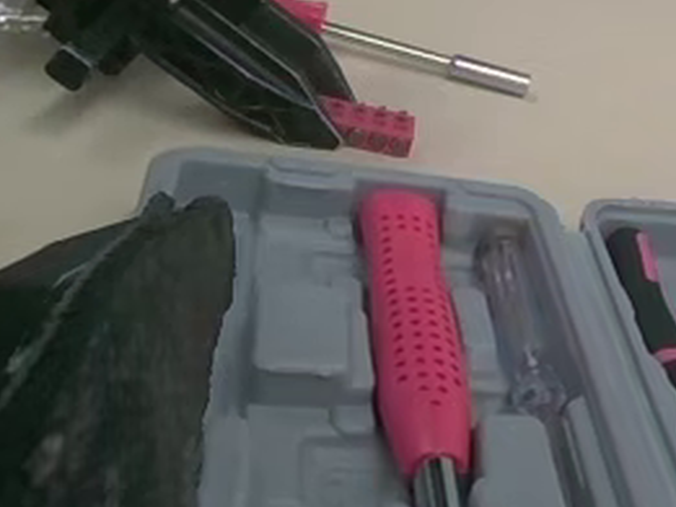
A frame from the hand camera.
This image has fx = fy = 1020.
Quick one: depth of pixel x=317, y=291?
Options: 100.7 cm | 26.1 cm | 13.3 cm | 51.3 cm
26.1 cm

How far is pixel x=211, y=314 from me, looking through this camera?
Options: 15.4 cm | 9.8 cm | 6.2 cm
9.8 cm

Distance between pixel x=451, y=272 and pixel x=211, y=314 please
Options: 42.1 cm | 19.5 cm
19.5 cm

Guess how far pixel x=451, y=272 is from the lens.
Options: 28.8 cm | 16.3 cm
28.8 cm

Depth reading at pixel x=625, y=342?
Options: 26.6 cm | 6.4 cm | 3.1 cm | 13.0 cm
26.6 cm

depth check: pixel x=130, y=340 beyond pixel x=472, y=234?
Options: No | Yes
No

is pixel x=63, y=16 closer than 20 cm to the camera
Options: No | Yes
No

